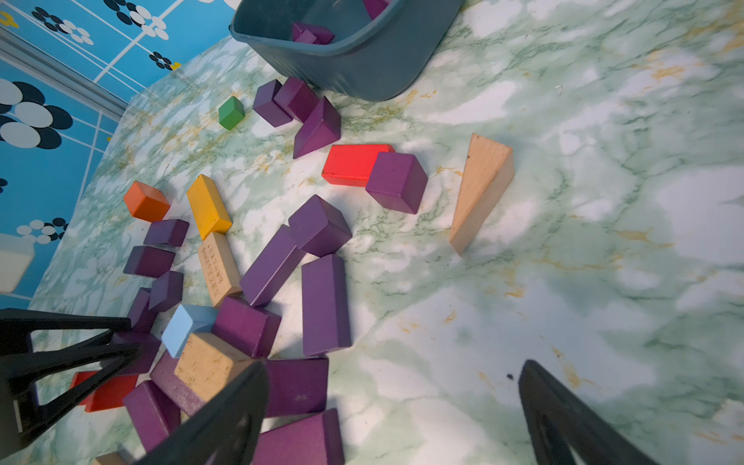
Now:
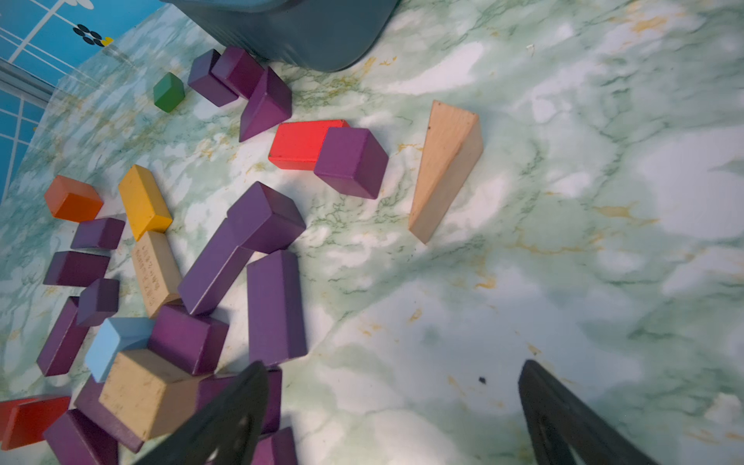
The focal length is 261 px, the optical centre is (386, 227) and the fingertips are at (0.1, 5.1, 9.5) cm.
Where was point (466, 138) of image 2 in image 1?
[501, 167]
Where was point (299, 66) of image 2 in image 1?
[348, 95]
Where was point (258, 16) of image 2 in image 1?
[324, 58]
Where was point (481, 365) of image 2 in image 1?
[509, 363]
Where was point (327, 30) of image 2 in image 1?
[379, 69]
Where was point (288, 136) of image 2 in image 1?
[341, 157]
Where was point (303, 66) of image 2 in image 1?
[352, 95]
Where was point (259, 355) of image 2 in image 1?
[311, 343]
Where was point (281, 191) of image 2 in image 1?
[332, 203]
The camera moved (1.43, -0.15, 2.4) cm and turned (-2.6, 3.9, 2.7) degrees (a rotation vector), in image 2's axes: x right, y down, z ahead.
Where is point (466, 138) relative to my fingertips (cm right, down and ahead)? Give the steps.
Match in image 1: (501, 167)
Lens distortion: small
Without the rotation = (501, 167) rotated by (2.6, -3.9, -2.7) degrees = (478, 151)
Shift in y = 151 - 138 = 13 px
Pixels from centre = 151 - 227 = -76 px
Depth = (focal length × move down - pixels from centre × move ahead) / shift = (261 × (-0.15) - (-76) × 2.4) / 13 = (-39.15 - (-182.4)) / 13 = 143.25 / 13 = 11.0 cm
Right of the camera ≈ 3.4 cm
Down from the camera ≈ -3.5 cm
Offset = (right, down, depth) - fingertips = (3.4, -3.5, 11.0) - (0.1, 5.1, 9.5) = (3.3, -8.6, 1.5) cm
Would the fingertips close on that exact spot? no
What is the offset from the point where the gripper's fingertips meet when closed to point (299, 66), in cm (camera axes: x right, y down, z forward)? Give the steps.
Match in image 1: (348, 95)
Lens distortion: small
Without the rotation = (348, 95) rotated by (2.6, -3.9, -2.7) degrees = (322, 80)
Shift in x = 322 - 299 = 23 px
Pixels from centre = 322 - 386 = -64 px
Depth = (focal length × move right - pixels from centre × move ahead) / shift = (261 × 1.43 - (-64) × 2.4) / 23 = (373.23 - (-153.6)) / 23 = 526.83 / 23 = 22.9 cm
Right of the camera ≈ -7.7 cm
Down from the camera ≈ -13.3 cm
Offset = (right, down, depth) - fingertips = (-7.7, -13.3, 22.9) - (0.1, 5.1, 9.5) = (-7.8, -18.4, 13.4) cm
Would the fingertips close on that exact spot? no
